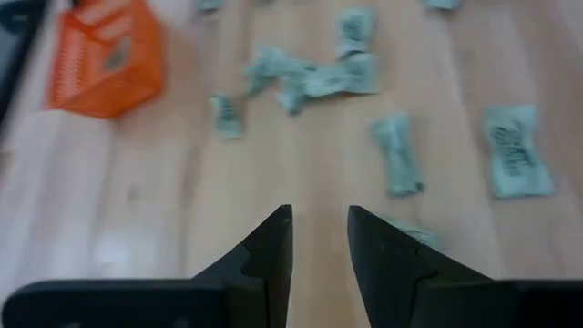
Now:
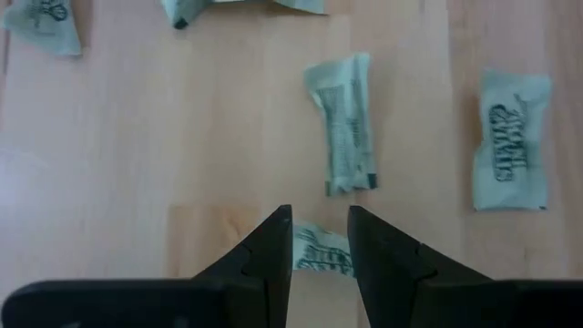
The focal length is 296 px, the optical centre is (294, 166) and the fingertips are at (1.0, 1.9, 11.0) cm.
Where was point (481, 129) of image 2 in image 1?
[490, 145]
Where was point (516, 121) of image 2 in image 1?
[514, 136]
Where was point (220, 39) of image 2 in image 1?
[317, 117]
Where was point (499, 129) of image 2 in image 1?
[503, 142]
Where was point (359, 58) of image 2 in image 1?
[400, 115]
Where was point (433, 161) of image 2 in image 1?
[460, 170]
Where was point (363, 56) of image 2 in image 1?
[402, 113]
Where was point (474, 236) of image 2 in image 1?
[500, 216]
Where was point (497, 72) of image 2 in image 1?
[494, 107]
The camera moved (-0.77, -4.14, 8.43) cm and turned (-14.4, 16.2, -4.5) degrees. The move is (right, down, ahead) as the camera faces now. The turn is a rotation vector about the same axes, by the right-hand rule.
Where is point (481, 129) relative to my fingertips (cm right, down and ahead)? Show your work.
Match in image 1: (490, 145)
Lens distortion: small
Corrected for the turn = (490, 145) rotated by (14.4, -16.2, 4.5) degrees = (395, 86)
Shift in x = 395 - 481 = -86 px
Pixels from centre = 395 - 294 = 101 px
Depth = (focal length * move right - pixels from centre * move ahead) / shift = (296 * (-0.77) - 101 * 8.43) / (-86) = (-227.92 - 851.43) / (-86) = -1079.35 / (-86) = 12.6 cm
Right of the camera = (x - centre x) * depth / focal length = (481 - 294) * 12.6 / 296 = 8.0 cm
Down from the camera = (y - centre y) * depth / focal length = (129 - 166) * 12.6 / 296 = -1.6 cm
From the fingertips = (right, down, depth) - fingertips = (8.0, -1.6, 12.6) - (1.0, 1.9, 11.0) = (7.0, -3.5, 1.6) cm
Is that point where the fingertips would close? no
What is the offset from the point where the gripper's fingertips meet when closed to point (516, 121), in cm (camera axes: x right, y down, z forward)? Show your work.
Match in image 1: (514, 136)
Lens distortion: small
Corrected for the turn = (514, 136) rotated by (14.4, -16.2, 4.5) degrees = (415, 80)
Shift in x = 415 - 516 = -101 px
Pixels from centre = 415 - 294 = 121 px
Depth = (focal length * move right - pixels from centre * move ahead) / shift = (296 * (-0.77) - 121 * 8.43) / (-101) = (-227.92 - 1020.03) / (-101) = -1247.95 / (-101) = 12.4 cm
Right of the camera = (x - centre x) * depth / focal length = (516 - 294) * 12.4 / 296 = 9.3 cm
Down from the camera = (y - centre y) * depth / focal length = (121 - 166) * 12.4 / 296 = -1.9 cm
From the fingertips = (right, down, depth) - fingertips = (9.3, -1.9, 12.4) - (1.0, 1.9, 11.0) = (8.3, -3.8, 1.4) cm
Is that point where the fingertips would close? no
